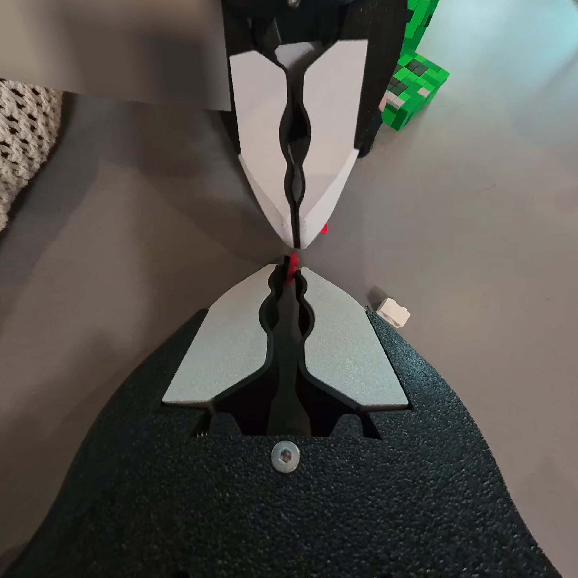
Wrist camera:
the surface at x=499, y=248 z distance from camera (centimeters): 17.4
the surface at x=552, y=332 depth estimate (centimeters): 15.7
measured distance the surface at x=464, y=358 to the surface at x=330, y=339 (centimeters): 11.6
